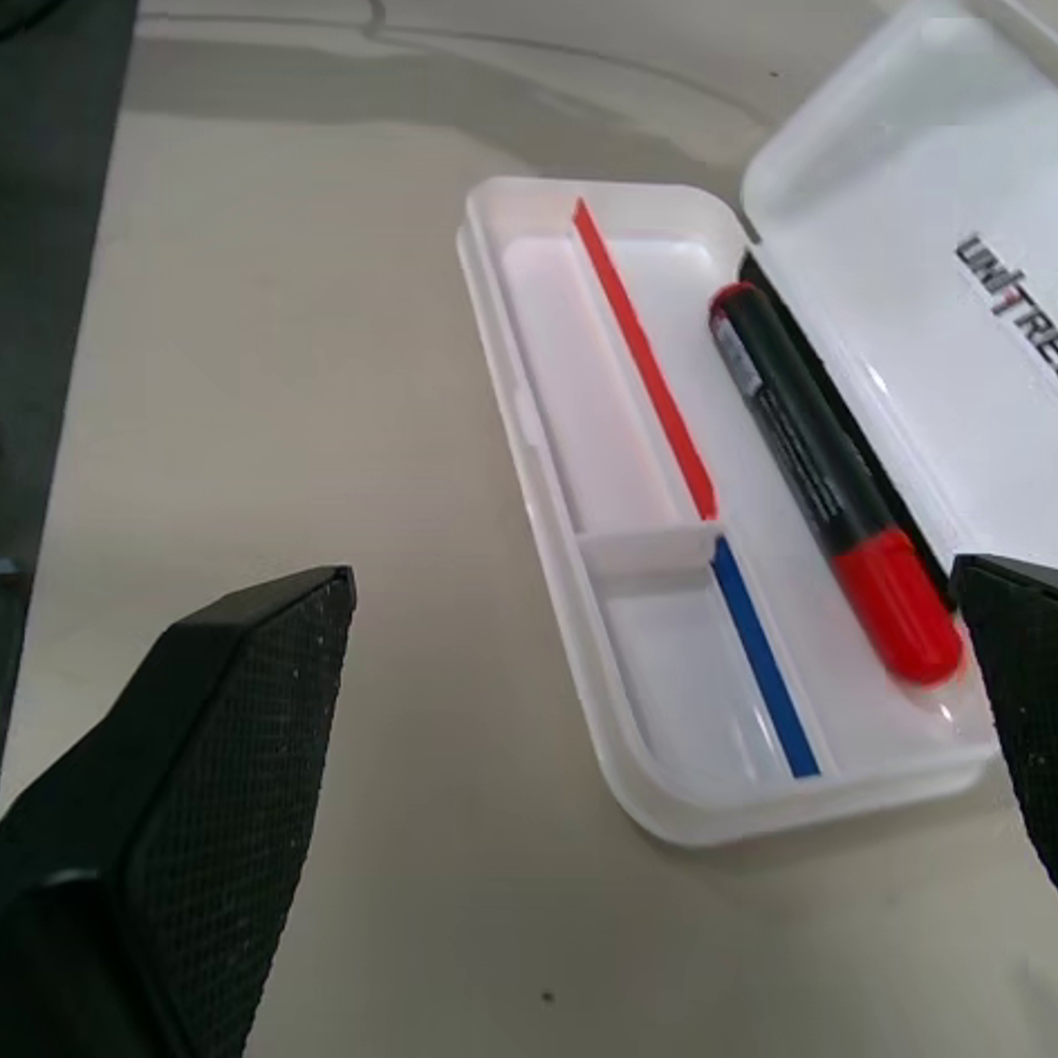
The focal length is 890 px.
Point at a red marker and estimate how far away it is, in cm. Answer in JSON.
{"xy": [834, 487], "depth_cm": 22.6}
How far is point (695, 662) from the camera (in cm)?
19.9
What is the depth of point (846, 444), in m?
0.23
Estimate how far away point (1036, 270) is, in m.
0.23
